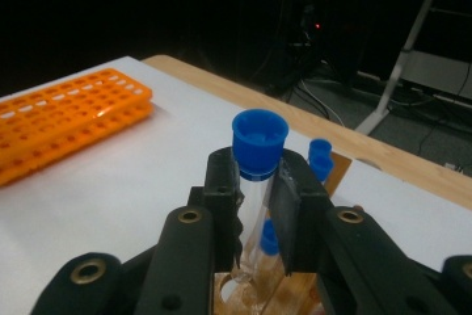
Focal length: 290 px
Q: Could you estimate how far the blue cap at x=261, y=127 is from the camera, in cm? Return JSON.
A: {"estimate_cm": 7.6}
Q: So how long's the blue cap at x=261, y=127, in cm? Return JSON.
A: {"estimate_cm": 1.9}
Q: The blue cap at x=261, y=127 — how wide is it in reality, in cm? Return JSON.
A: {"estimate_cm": 1.3}
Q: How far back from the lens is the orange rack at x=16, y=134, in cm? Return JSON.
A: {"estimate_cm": 34.1}
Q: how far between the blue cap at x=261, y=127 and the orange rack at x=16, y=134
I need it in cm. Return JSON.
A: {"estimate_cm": 37.3}
